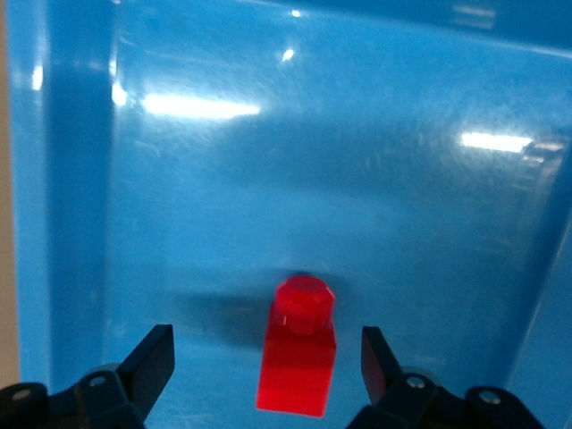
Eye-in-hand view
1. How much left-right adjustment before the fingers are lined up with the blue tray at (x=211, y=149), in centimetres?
2.5 centimetres left
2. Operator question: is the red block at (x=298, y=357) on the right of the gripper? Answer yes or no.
Yes
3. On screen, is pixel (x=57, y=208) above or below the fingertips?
Above
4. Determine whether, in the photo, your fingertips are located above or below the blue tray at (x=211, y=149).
Below
